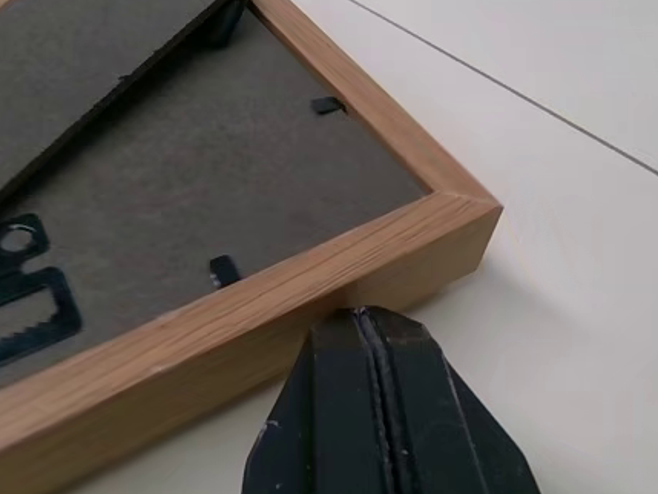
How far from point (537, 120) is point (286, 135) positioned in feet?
0.275

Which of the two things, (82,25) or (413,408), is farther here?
(82,25)

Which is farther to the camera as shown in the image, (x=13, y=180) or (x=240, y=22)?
(x=240, y=22)

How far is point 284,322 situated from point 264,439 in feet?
0.101

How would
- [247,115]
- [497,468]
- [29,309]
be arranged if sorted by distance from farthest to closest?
[247,115], [29,309], [497,468]

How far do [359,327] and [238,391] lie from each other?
0.031m

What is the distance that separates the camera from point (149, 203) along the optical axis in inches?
4.48

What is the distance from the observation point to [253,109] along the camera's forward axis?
136 mm

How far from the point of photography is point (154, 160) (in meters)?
0.122

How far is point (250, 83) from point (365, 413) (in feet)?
0.321

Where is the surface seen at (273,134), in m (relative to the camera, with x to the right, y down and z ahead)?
(-0.012, -0.024, 0.131)

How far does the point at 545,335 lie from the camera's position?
12.8 cm

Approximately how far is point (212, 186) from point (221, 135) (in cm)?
1.6

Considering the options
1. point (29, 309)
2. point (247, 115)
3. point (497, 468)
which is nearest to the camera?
point (497, 468)

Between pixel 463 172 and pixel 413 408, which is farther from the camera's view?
pixel 463 172

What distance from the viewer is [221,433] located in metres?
0.106

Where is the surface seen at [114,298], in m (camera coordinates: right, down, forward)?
(-0.035, 0.008, 0.097)

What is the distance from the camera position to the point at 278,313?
0.093 meters

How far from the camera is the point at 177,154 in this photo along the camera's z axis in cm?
12.5

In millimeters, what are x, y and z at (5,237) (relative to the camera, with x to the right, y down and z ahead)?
(-59, -2, 108)

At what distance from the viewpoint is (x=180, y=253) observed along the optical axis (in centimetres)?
10.5

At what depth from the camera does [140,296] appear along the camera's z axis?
0.098 metres

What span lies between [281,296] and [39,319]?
0.039 m
